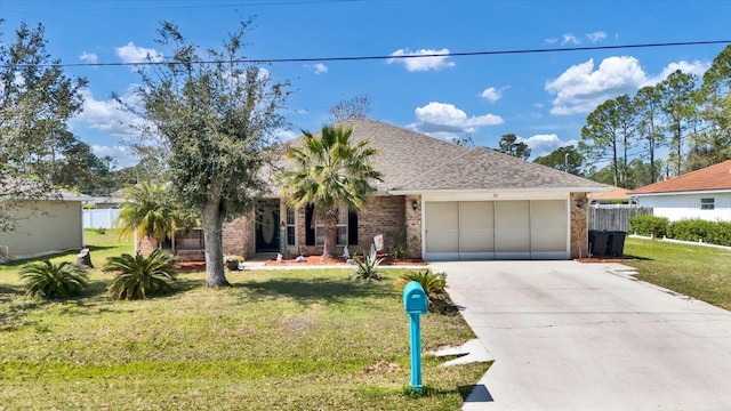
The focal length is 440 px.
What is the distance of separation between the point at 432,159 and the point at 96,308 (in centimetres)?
1426

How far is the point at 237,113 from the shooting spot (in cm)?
959

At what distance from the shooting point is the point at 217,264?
10172 millimetres

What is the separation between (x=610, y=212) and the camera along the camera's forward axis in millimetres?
26359

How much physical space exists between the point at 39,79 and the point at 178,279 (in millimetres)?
5830

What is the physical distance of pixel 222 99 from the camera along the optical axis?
9.51m

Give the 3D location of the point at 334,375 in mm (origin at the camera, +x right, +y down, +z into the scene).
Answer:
(-378, 2041, 5348)

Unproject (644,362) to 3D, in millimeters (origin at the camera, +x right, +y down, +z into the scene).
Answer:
(3456, 1944, 5500)

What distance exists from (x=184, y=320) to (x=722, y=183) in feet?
77.8

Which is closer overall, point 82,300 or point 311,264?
point 82,300

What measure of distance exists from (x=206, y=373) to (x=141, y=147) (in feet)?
19.8

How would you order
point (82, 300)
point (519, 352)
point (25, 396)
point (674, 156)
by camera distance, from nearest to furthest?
point (25, 396) < point (519, 352) < point (82, 300) < point (674, 156)

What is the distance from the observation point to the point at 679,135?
44031 mm

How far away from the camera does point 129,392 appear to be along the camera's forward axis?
469 centimetres

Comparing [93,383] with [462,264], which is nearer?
[93,383]

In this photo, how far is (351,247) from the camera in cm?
1642

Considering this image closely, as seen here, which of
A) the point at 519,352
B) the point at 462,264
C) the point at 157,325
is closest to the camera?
the point at 519,352

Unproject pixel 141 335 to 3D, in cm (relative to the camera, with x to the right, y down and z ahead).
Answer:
(-343, 198, 679)

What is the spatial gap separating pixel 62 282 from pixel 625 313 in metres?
11.3

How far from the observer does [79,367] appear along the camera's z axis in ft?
18.9

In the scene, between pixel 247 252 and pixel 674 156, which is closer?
pixel 247 252

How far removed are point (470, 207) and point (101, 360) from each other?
40.5 ft

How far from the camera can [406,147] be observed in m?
20.4
